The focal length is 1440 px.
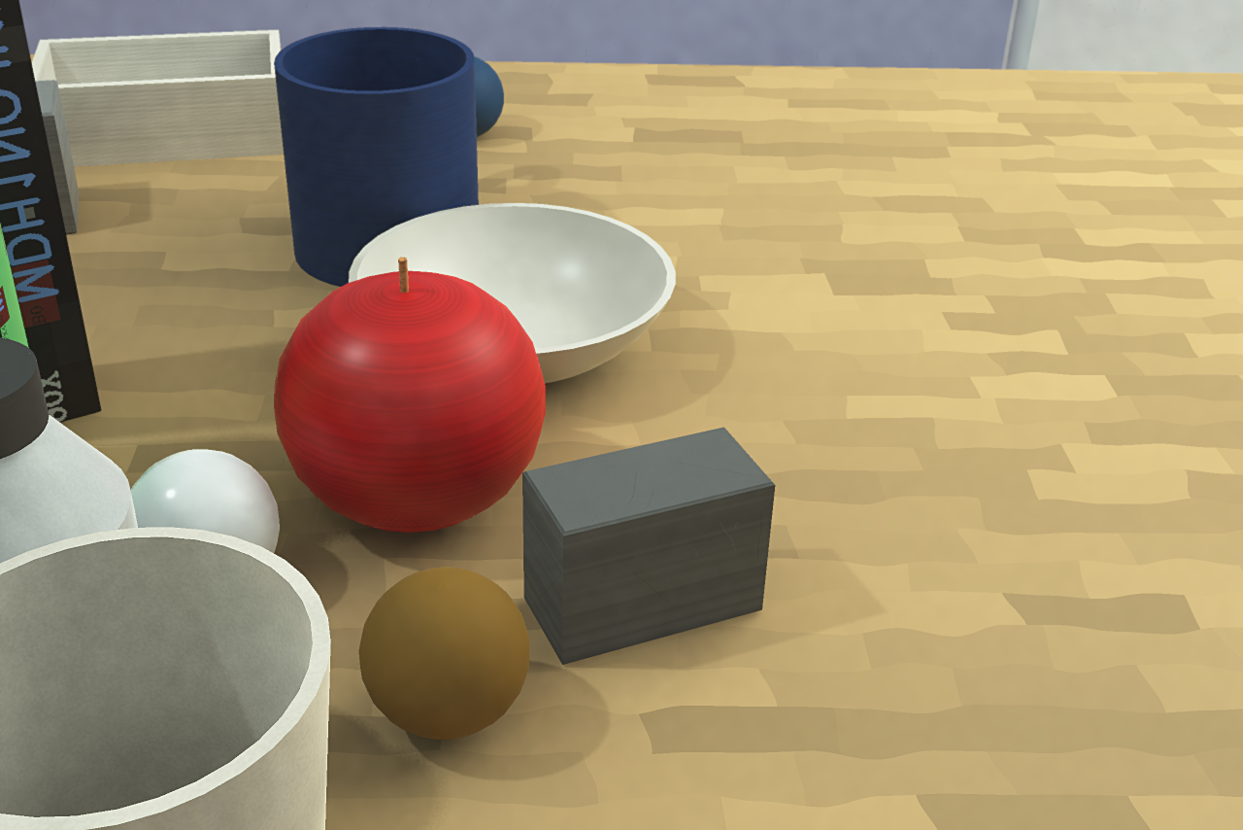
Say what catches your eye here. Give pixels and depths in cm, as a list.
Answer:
- mug [373, 137]: 53.4 cm
- bowl [541, 273]: 56.3 cm

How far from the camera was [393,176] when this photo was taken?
0.544m

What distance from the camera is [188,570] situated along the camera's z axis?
269mm

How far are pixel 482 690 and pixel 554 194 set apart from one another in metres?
0.345

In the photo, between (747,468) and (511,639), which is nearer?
(511,639)

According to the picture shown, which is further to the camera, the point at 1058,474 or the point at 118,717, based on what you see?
the point at 1058,474

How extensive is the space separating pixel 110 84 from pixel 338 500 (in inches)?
12.87

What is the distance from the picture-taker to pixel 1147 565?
436mm

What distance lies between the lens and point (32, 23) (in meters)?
3.182

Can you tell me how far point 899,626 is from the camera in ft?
1.344

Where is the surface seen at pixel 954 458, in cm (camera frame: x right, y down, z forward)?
(11.1, 1.4, 48.1)

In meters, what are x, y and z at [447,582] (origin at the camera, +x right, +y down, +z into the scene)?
(-0.043, 0.041, 0.354)

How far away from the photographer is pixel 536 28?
10.825ft

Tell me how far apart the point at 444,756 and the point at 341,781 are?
0.026 metres

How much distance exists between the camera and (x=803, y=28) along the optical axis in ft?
11.029

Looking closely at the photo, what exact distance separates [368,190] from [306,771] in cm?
34.2

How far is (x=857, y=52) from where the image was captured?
11.178 feet

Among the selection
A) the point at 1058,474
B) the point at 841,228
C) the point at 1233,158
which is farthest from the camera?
the point at 1233,158
